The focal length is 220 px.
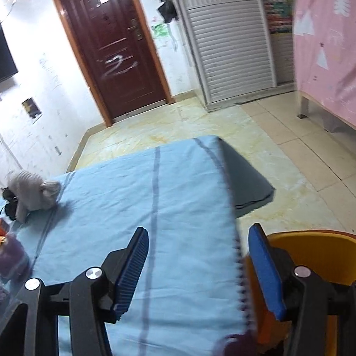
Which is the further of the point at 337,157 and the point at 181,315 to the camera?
the point at 337,157

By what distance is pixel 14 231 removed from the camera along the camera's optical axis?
28.0 cm

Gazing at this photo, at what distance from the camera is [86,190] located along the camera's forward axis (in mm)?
292

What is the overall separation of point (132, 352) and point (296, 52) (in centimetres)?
176.7

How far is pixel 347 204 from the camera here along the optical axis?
0.884 m

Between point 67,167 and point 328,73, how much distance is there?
2.331m

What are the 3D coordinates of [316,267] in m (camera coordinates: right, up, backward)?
(0.214, -0.144, -0.272)

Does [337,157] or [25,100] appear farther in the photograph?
[25,100]

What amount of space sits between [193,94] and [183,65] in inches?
15.25

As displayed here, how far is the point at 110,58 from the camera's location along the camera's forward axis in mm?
2174

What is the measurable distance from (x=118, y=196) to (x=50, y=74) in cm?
245.4

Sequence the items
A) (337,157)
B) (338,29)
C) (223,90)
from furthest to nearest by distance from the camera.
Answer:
1. (223,90)
2. (337,157)
3. (338,29)

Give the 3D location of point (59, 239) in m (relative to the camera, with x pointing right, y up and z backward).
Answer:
(-0.150, -0.075, -0.236)

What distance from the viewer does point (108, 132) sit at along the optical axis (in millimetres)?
2495

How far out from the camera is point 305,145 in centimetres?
131.2

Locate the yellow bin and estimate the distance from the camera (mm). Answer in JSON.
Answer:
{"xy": [337, 254], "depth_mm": 240}

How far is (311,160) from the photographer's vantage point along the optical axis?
119.7cm

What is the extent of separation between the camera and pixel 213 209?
0.201 metres
